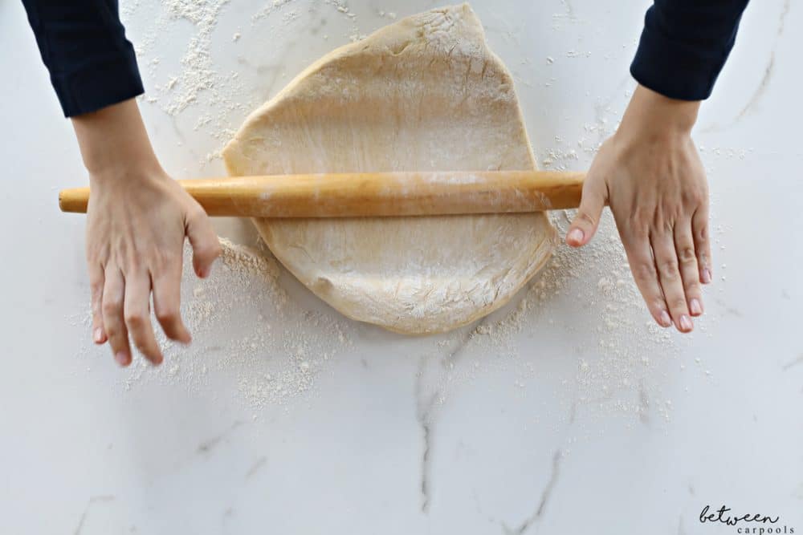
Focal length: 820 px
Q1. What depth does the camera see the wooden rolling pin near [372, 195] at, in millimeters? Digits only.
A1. 711

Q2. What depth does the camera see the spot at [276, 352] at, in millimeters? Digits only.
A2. 759

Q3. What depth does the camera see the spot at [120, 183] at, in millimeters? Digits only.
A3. 635

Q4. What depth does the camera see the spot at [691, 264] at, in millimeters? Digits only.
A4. 682

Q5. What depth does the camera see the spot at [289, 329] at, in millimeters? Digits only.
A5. 762

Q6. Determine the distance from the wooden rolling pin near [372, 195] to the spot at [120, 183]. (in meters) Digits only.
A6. 0.208

